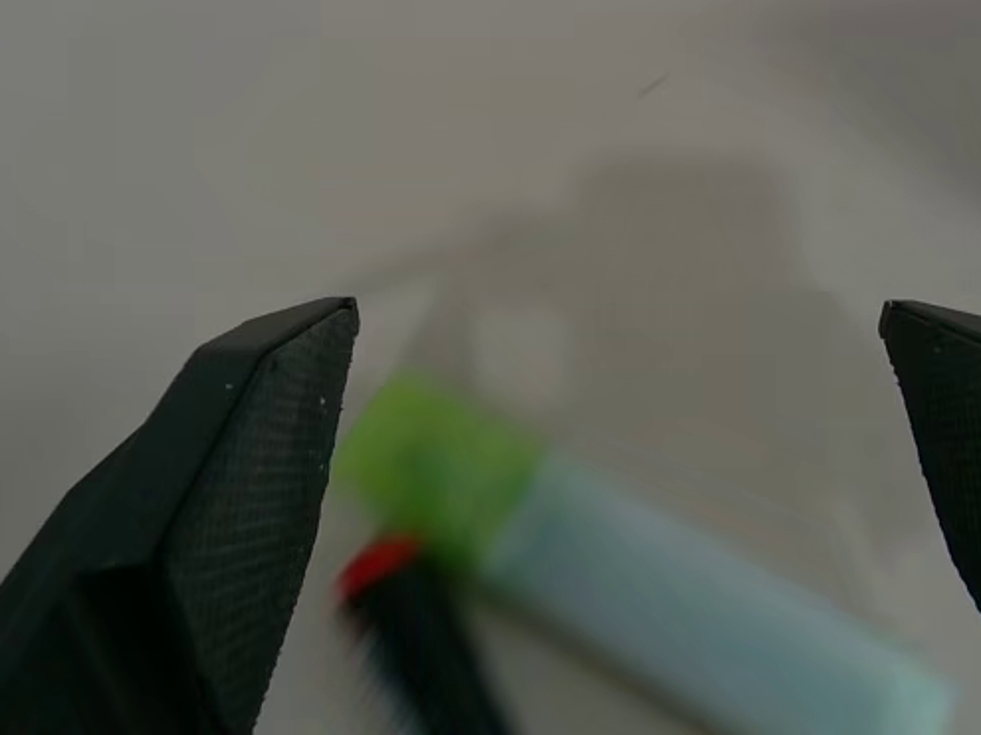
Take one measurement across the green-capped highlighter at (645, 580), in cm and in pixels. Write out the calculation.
Actual size ≈ 2.8 cm
Edges: (604, 654), (679, 521)
Apparent size = √((679 - 604)² + (654 - 521)²) = 153 px
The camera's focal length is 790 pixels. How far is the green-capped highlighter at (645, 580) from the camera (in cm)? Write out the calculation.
Distance = focal length · actual size / apparent size = 790 · 2.8 / 153 = 14.5 cm
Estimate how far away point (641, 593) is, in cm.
13.6
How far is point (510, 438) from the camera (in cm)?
15.3
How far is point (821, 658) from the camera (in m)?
0.136
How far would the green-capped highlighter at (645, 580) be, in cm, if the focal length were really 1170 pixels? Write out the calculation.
Distance = focal length · actual size / apparent size = 1170 · 2.8 / 153 = 21.4 cm
